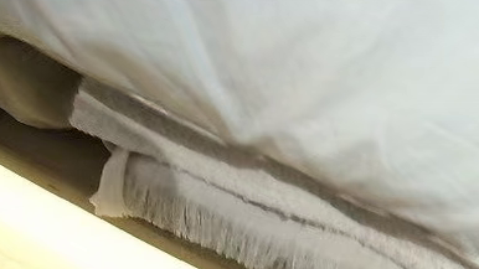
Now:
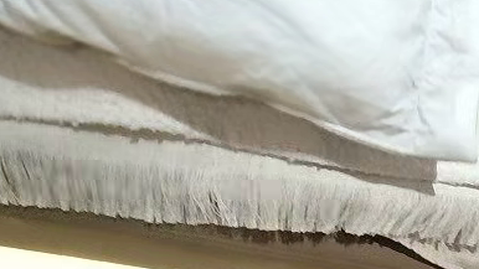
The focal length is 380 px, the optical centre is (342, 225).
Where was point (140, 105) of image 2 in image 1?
[297, 197]
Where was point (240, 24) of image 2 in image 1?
[402, 167]
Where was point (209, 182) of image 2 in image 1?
[331, 268]
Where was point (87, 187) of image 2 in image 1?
[237, 244]
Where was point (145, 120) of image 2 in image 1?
[298, 209]
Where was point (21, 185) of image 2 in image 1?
[192, 228]
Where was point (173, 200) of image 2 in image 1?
out of view
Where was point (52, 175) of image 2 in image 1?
[216, 229]
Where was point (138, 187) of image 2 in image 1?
[275, 256]
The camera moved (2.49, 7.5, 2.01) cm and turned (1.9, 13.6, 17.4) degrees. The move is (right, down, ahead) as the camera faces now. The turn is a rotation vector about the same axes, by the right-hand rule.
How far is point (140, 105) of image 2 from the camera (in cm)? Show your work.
Same point in image 1: (297, 197)
Lens distortion: small
Corrected for the turn = (297, 197) rotated by (-1.9, -13.6, -17.4) degrees = (198, 238)
Disparity in y = 238 - 105 = 133 px
Pixels from centre = 238 - 225 = 13 px
Depth = (focal length × move down - pixels from centre × move ahead) / disparity = (380 × 7.5 - 13 × 2.01) / 133 = (2850 - 26.13) / 133 = 2823.87 / 133 = 21.2 cm
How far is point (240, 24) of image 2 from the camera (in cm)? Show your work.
Same point in image 1: (402, 167)
Lens distortion: small
Corrected for the turn = (402, 167) rotated by (-1.9, -13.6, -17.4) degrees = (295, 178)
Disparity in y = 178 - 24 = 154 px
Pixels from centre = 178 - 225 = -47 px
Depth = (focal length × move down - pixels from centre × move ahead) / disparity = (380 × 7.5 - (-47) × 2.01) / 154 = (2850 - (-94.47)) / 154 = 2944.47 / 154 = 19.1 cm
